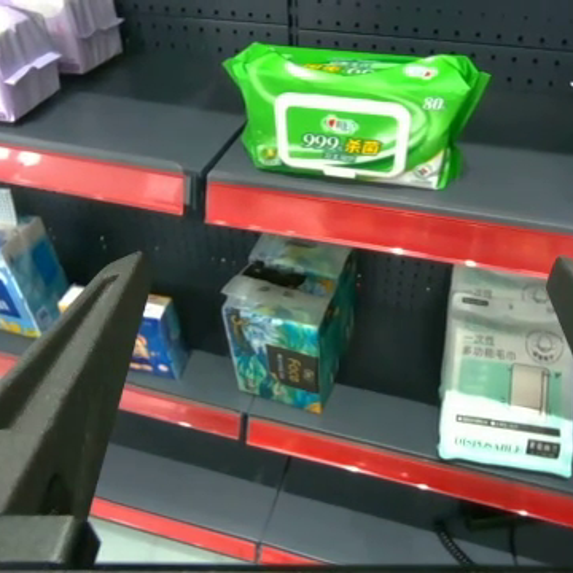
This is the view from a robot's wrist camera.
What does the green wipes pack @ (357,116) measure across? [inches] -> Approximately 4.2 in.
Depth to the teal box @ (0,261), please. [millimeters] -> It's roughly 725 mm from the lens.
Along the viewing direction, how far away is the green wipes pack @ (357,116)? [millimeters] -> Its depth is about 431 mm.
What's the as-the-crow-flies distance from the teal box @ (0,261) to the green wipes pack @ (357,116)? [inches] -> They're about 22.3 in apart.
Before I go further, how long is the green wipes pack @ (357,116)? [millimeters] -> Looks like 186 mm.
